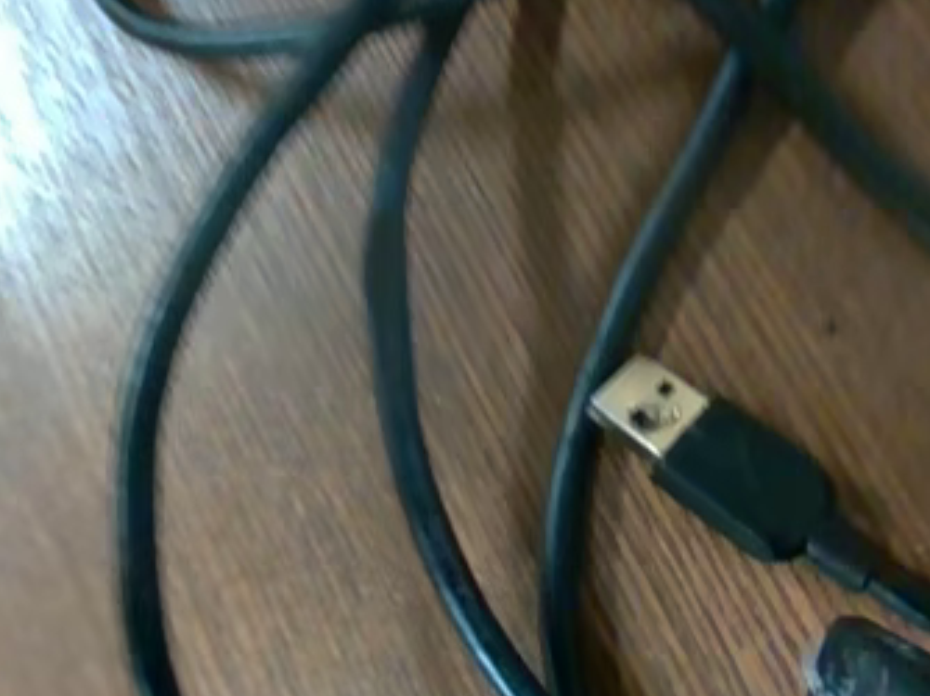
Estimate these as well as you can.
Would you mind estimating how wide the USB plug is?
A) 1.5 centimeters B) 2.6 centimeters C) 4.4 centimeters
A

